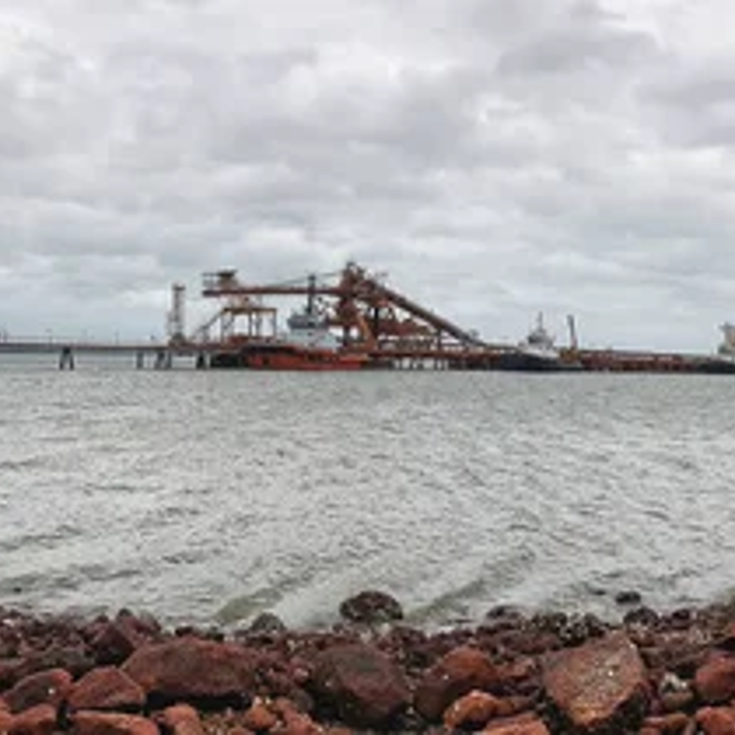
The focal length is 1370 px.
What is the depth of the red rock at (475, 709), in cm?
825.0
